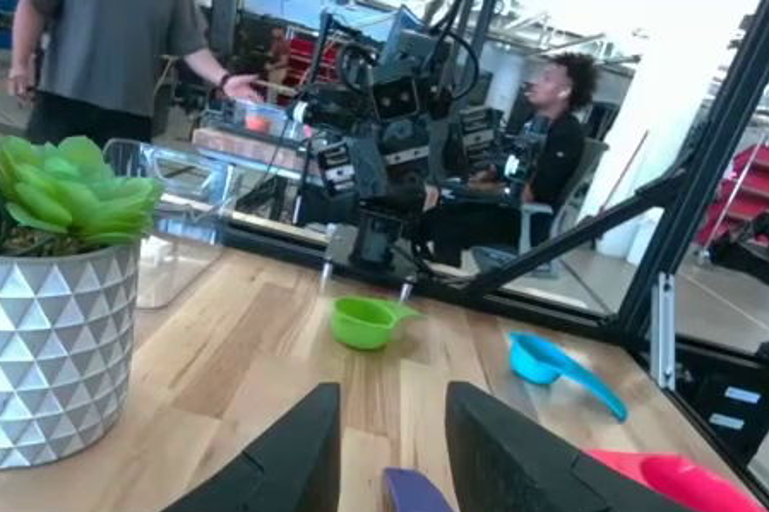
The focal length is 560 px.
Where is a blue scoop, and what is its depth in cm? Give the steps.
Position in the image: (542, 362)
Endpoints: (512, 348), (624, 404)
Size in pixels = √((624 − 512)² + (404 − 348)²) = 125 px
Real size ≈ 12.3 cm
Depth = focal length × real size ÷ size in pixels = 560 × 12.3 ÷ 125 = 55.1 cm
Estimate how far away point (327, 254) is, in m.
0.729
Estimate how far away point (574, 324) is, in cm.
74.7
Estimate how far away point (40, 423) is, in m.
0.299
